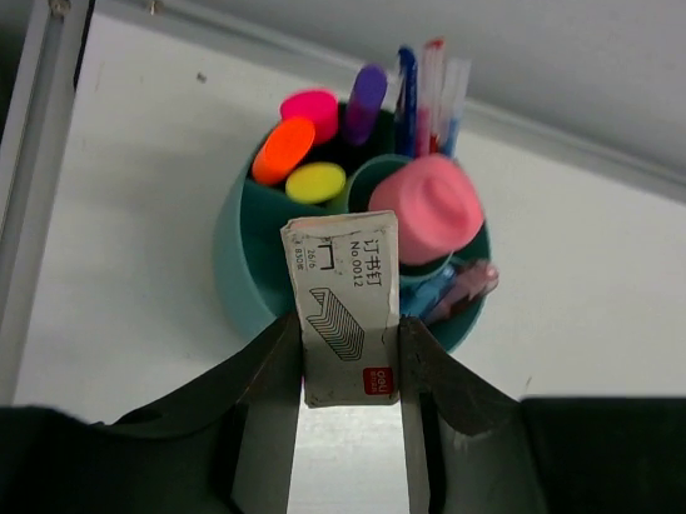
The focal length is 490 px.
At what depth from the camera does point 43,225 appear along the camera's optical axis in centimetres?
28.3

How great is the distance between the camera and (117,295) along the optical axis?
284mm

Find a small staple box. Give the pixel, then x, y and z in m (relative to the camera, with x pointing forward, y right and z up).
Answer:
(346, 302), at (0.131, 0.001, -0.012)

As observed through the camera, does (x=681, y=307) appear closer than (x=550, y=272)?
No

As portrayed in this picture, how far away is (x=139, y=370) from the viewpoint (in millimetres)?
279

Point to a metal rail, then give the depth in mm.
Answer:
(15, 214), 289 mm

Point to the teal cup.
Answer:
(247, 264)

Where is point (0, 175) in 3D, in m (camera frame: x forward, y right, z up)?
(0.300, -0.202, 0.048)

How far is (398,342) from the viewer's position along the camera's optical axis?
0.136 m

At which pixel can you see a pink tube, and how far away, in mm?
(424, 208), 201 mm

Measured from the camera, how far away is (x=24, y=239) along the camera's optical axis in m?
0.280

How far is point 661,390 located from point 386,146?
1.310 feet

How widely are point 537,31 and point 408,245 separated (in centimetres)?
30.9

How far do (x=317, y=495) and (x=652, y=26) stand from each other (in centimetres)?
45.2

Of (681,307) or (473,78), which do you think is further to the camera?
(681,307)

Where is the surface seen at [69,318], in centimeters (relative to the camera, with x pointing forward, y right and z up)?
(27.1, -14.8, -3.3)

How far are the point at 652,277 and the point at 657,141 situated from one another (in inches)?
6.96

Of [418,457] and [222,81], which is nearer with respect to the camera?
[418,457]

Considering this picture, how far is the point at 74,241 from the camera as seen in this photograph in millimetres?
282

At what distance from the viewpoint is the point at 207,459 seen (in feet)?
0.212

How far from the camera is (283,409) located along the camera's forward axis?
11.7 centimetres
